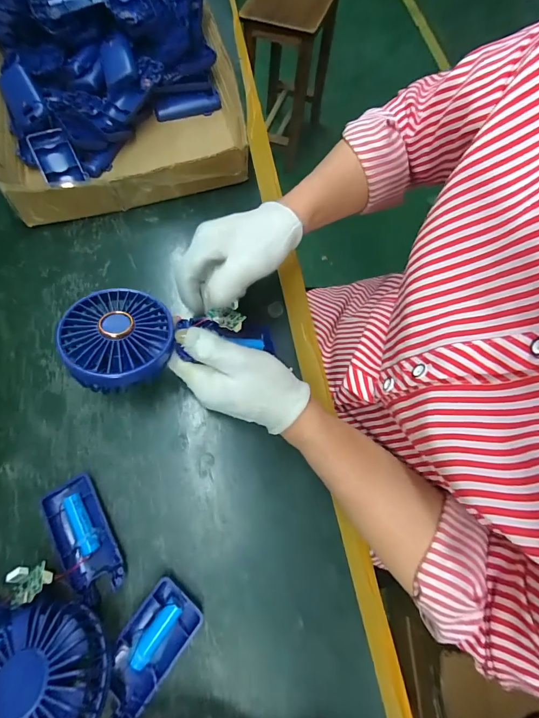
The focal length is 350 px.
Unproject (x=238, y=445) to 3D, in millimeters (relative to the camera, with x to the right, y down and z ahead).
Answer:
(-35, 78, 357)

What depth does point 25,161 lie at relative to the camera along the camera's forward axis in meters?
0.38

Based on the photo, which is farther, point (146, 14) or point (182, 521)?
point (146, 14)

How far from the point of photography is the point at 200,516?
0.34 m

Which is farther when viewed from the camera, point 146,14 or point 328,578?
point 146,14

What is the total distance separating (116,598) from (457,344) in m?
0.33

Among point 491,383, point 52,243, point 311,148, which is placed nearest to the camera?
point 491,383

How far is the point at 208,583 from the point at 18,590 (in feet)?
0.48

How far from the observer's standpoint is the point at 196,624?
31.3cm

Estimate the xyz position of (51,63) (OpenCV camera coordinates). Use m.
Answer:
(-0.296, -0.402, 0.395)

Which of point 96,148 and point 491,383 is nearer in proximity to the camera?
point 491,383

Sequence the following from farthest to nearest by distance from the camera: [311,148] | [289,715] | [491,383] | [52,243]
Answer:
[311,148] > [52,243] > [289,715] > [491,383]

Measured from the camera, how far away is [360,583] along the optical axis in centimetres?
33.2

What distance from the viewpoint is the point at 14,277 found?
1.207 ft

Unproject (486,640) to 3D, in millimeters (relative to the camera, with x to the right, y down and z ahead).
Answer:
(144, 188, 296)

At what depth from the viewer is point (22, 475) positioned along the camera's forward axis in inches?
12.97

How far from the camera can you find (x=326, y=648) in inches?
12.85

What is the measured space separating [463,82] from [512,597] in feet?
1.26

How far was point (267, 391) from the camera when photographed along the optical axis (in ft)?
0.95

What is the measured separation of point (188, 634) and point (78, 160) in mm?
497

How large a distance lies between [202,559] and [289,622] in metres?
0.09

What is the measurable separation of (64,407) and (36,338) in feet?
0.28

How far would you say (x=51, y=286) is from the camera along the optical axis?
0.37 meters
